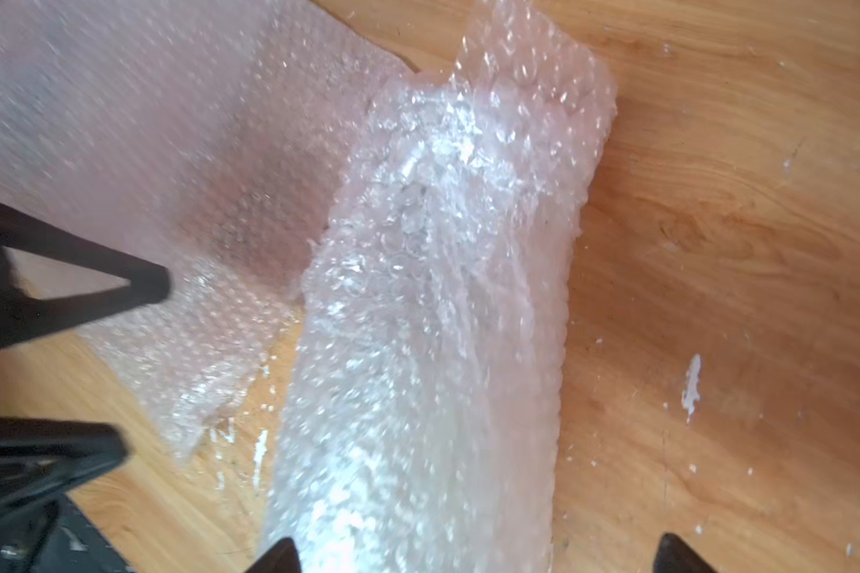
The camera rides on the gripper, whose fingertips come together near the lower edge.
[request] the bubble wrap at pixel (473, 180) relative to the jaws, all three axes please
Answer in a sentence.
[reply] Along the gripper's own axes, the bubble wrap at pixel (473, 180) is offset from the fingertips by 0.4 cm to the left, 6.8 cm up and 9.5 cm forward.
